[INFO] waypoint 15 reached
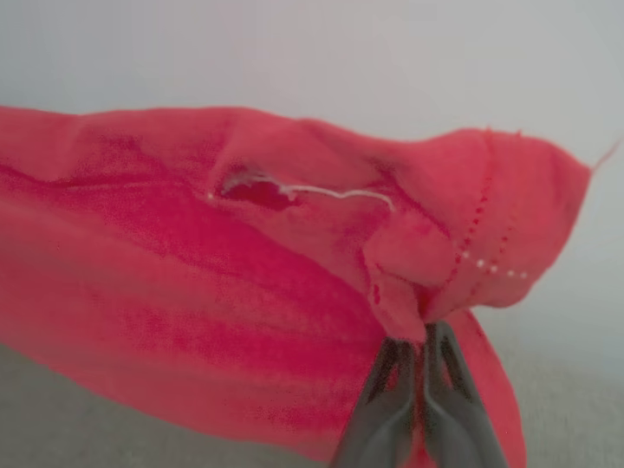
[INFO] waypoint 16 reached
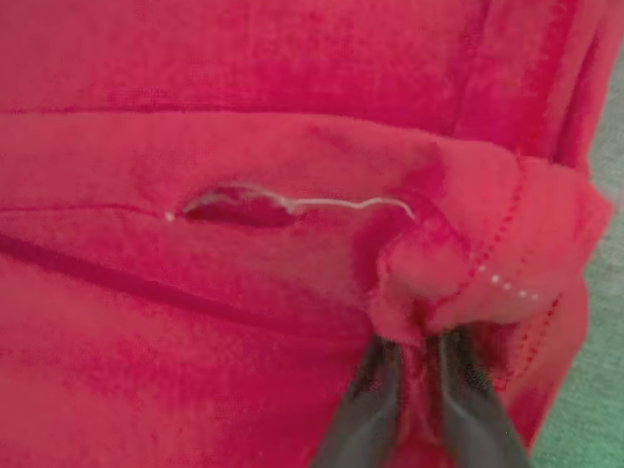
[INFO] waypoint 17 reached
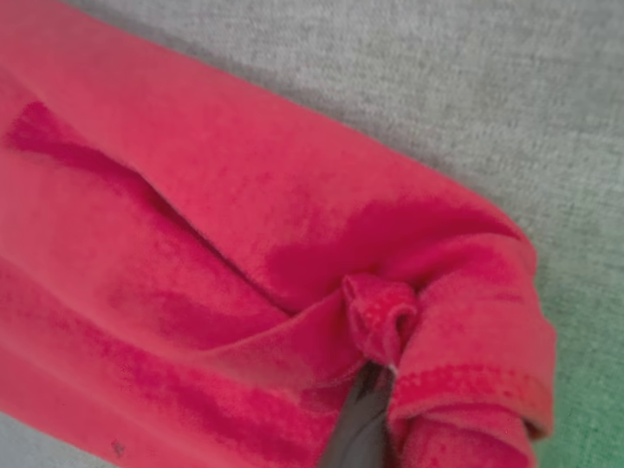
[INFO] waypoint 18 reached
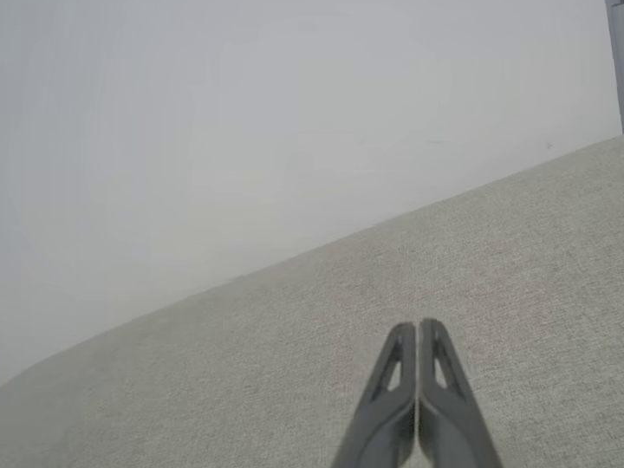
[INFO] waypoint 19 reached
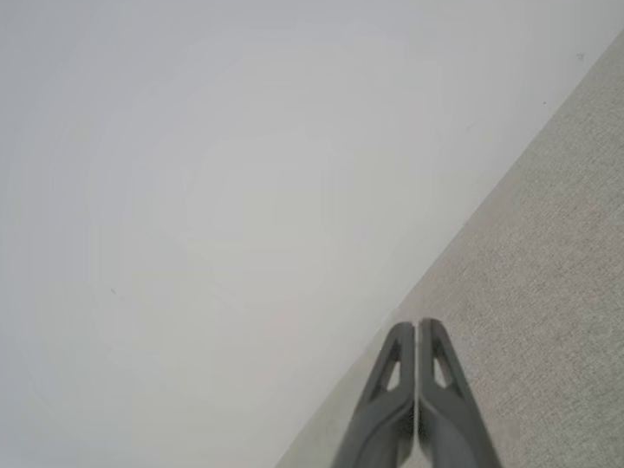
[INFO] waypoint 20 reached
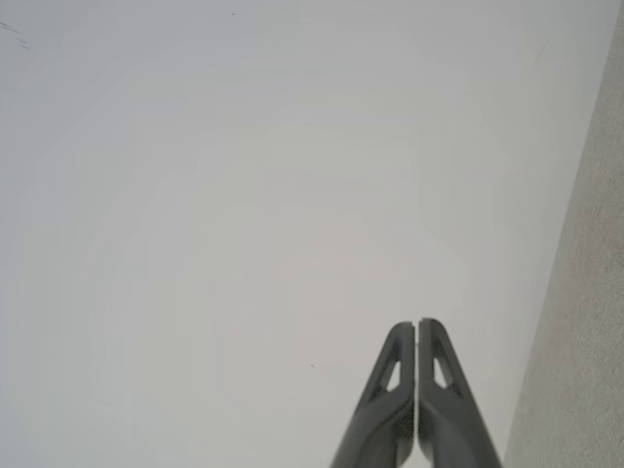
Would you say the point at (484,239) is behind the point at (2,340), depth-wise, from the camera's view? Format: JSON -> {"value": false}
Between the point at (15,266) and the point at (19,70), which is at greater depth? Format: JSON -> {"value": "point at (15,266)"}
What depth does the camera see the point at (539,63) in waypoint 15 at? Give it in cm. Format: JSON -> {"value_cm": 26.8}
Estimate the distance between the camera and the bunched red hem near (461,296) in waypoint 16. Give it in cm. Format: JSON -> {"value_cm": 7.2}
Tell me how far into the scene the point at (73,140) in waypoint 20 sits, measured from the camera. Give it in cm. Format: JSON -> {"value_cm": 55.0}
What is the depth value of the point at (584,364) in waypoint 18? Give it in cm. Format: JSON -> {"value_cm": 19.0}
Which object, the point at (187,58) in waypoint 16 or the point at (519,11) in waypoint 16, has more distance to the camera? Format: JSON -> {"value": "point at (187,58) in waypoint 16"}
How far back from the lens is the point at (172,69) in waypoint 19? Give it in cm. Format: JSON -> {"value_cm": 49.4}
